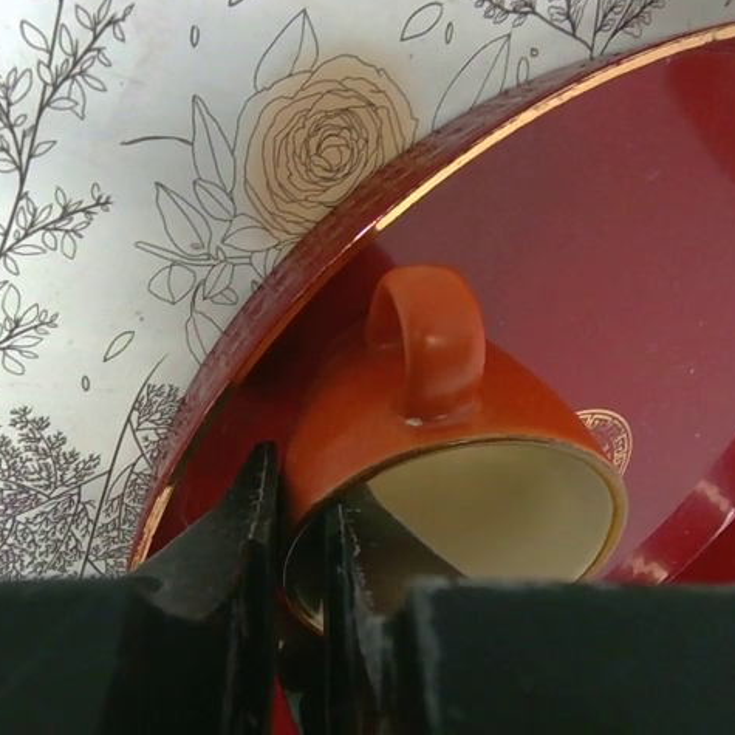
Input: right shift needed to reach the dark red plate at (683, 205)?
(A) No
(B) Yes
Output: (B) Yes
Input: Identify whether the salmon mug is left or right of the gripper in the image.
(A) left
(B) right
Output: (B) right
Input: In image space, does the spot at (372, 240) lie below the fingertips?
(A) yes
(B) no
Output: (B) no
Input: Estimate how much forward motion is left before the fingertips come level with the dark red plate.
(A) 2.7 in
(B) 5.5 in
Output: (A) 2.7 in
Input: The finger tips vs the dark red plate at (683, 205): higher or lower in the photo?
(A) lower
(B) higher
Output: (A) lower
